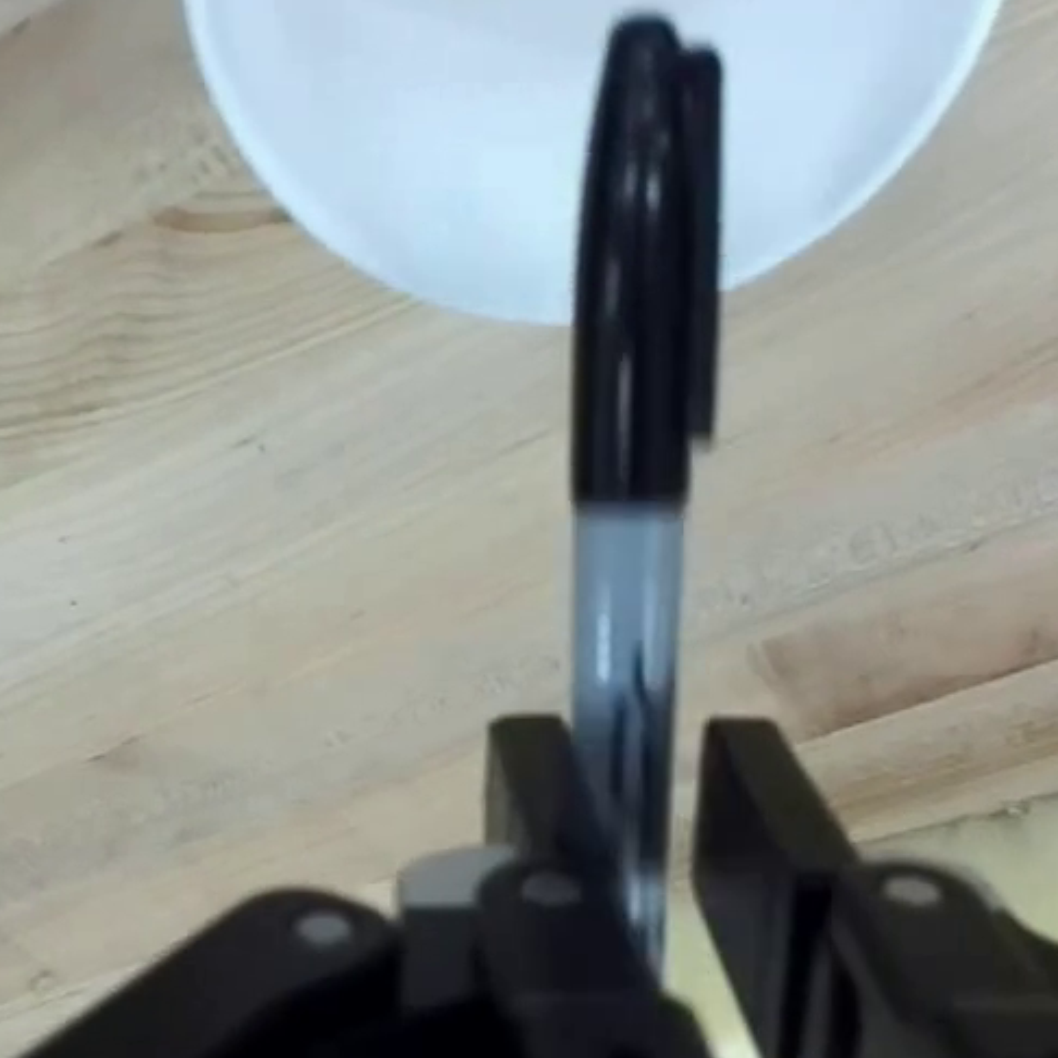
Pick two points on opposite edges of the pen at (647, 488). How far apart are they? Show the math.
True size ≈ 1.1 cm
Edge pixels: (571, 487), (689, 490)
Size in pixels = sqrt((689 - 571)^2 + (490 - 487)^2) = 118 px
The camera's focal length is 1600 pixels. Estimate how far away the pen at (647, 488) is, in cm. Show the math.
Depth = focal length * true size / size in pixels = 1600 * 1.1 / 118 = 14.9 cm
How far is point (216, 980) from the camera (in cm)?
11.3
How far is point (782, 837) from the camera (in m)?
0.14
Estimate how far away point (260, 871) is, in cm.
45.4
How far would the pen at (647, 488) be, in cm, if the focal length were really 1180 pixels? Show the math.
Depth = focal length * true size / size in pixels = 1180 * 1.1 / 118 = 11.0 cm
